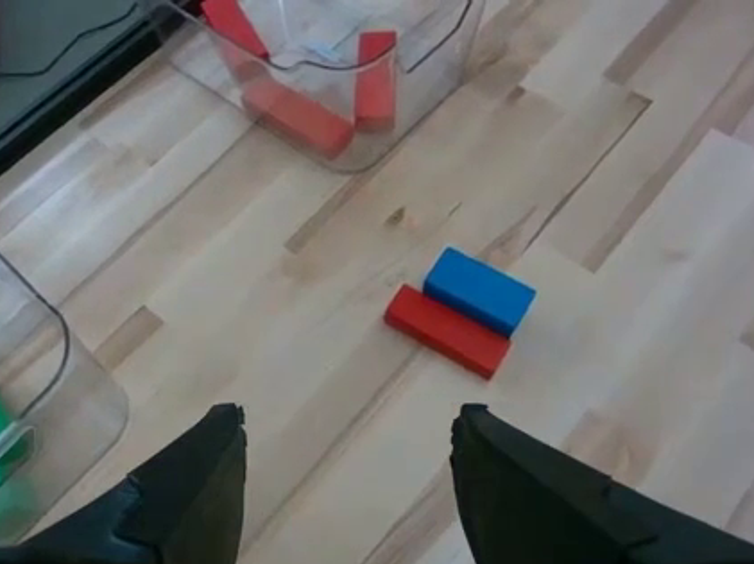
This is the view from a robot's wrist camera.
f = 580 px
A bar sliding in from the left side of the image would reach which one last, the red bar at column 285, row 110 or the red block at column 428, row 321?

The red block

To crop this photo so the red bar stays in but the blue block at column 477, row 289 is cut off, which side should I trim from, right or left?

Right

